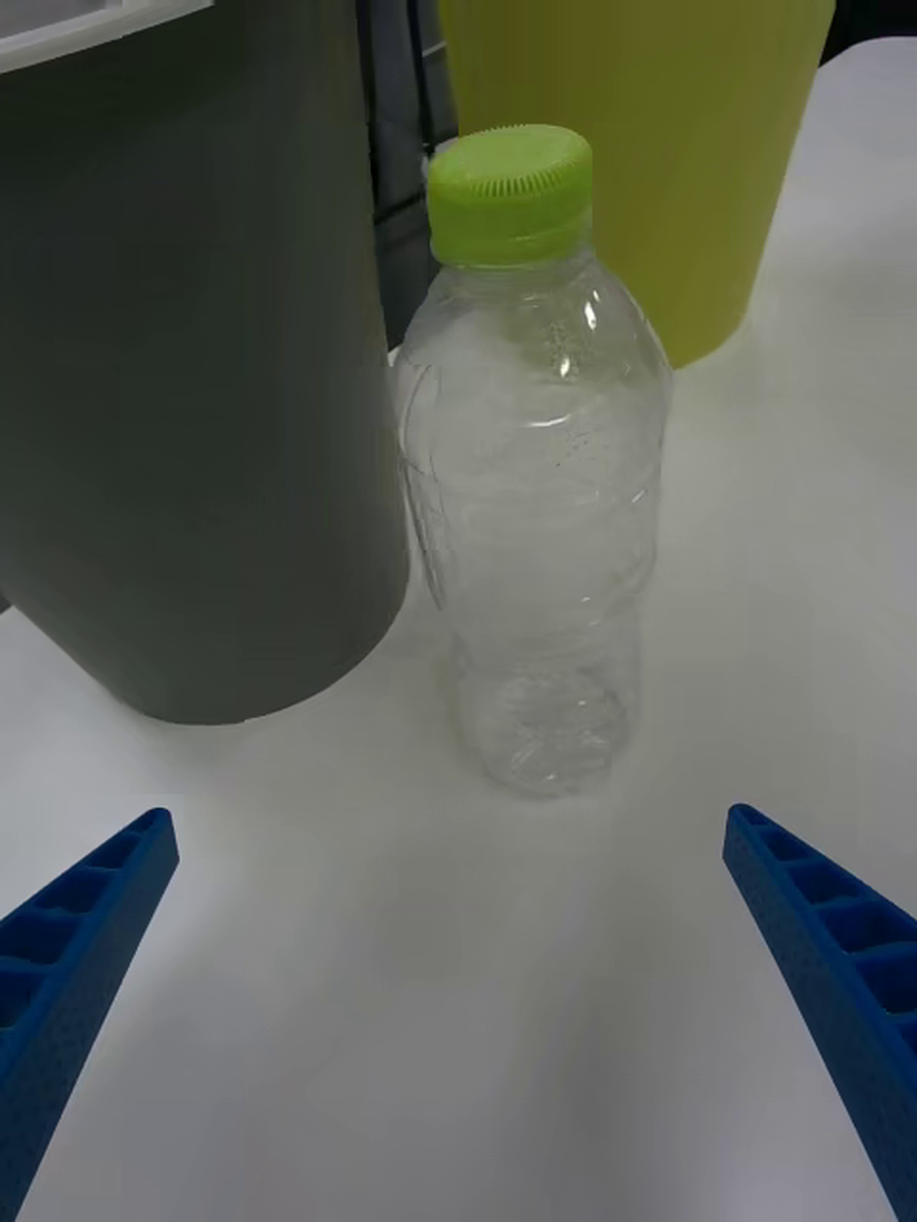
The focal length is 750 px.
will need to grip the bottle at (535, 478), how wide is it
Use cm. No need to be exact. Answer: The true width of the bottle at (535, 478) is 6 centimeters.
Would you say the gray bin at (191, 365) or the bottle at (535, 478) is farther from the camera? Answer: In terms of distance to the camera, between the gray bin at (191, 365) and the bottle at (535, 478) the larger belongs to the gray bin.
